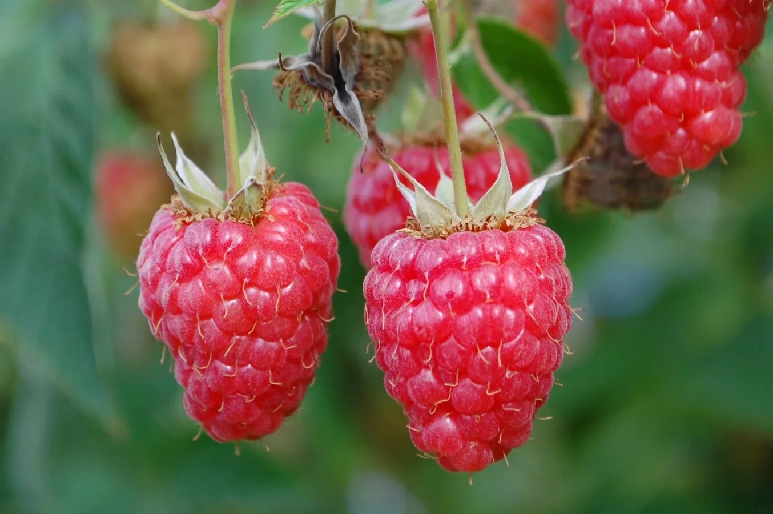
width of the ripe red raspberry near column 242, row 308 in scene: 18 mm
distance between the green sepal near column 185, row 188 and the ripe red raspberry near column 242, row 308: 13 mm
